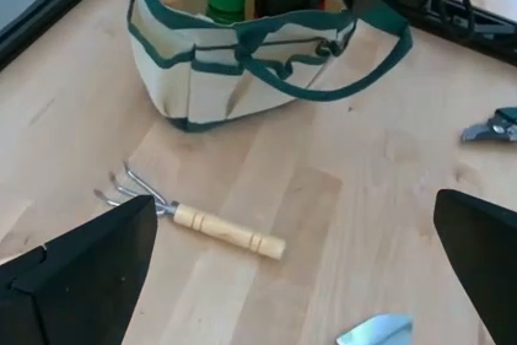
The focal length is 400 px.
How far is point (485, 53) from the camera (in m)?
0.537
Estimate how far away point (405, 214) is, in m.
0.372
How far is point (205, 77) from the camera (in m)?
0.311
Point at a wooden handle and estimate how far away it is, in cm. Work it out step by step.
Pixel: (192, 217)
Opposite edges: (175, 212), (282, 250)
Apparent size = sqrt((282 - 175)**2 + (250 - 212)**2) = 114 px
Physical size ~ 9.2 cm
Depth = focal length * physical size / apparent size = 400 * 9.2 / 114 = 32.3 cm
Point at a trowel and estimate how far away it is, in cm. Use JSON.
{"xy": [380, 335], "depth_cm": 30.2}
